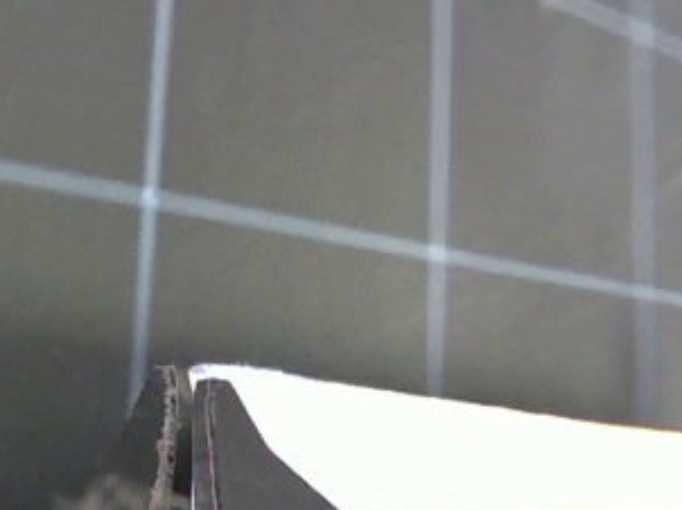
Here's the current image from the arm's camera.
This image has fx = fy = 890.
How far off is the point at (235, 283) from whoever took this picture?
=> 248 mm
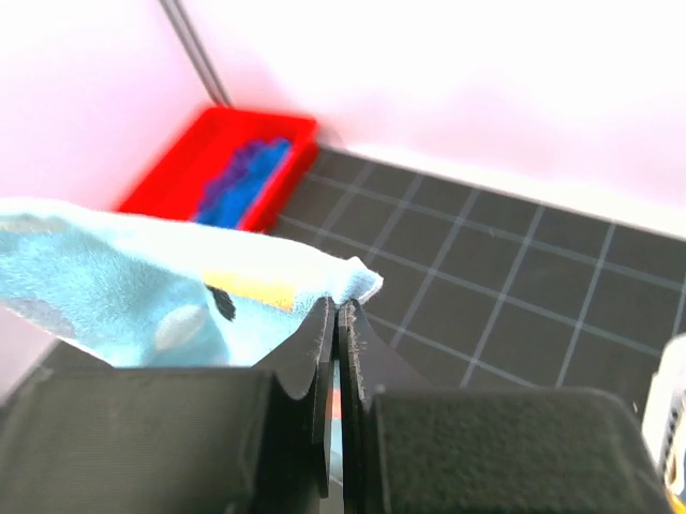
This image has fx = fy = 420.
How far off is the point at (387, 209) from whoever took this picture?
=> 745 mm
